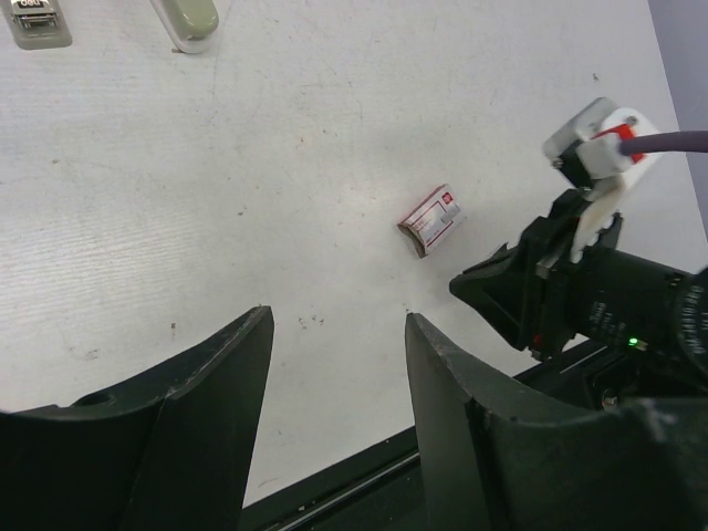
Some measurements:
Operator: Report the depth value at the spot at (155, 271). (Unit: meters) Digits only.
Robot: 0.305
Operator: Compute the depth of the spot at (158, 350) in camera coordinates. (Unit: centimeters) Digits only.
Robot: 30.1
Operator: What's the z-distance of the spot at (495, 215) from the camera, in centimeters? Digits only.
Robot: 46.1
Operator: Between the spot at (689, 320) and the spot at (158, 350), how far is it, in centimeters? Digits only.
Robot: 31.2
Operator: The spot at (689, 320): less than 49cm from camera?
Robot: Yes
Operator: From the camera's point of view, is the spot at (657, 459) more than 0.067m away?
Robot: No
